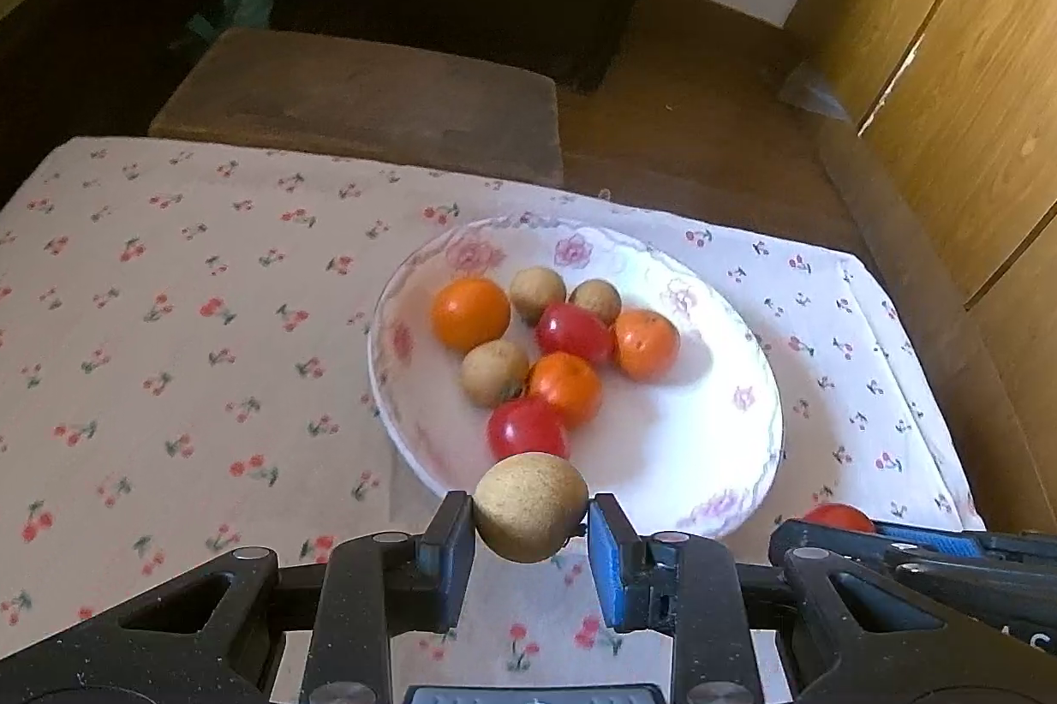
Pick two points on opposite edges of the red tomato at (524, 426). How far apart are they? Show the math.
Physical size ≈ 2.9 cm
Edges: (486, 428), (562, 426)
Size in the image = √((562 - 486)² + (428 - 426)²) = 76 px
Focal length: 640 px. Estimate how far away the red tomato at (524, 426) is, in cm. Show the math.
Depth = focal length × physical size / size in the image = 640 × 2.9 / 76 = 24.4 cm
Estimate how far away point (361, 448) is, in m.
0.251
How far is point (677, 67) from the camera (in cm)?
115.9
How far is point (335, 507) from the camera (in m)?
0.232
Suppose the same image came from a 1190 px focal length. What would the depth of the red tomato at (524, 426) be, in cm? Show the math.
Depth = focal length × physical size / size in the image = 1190 × 2.9 / 76 = 45.4 cm
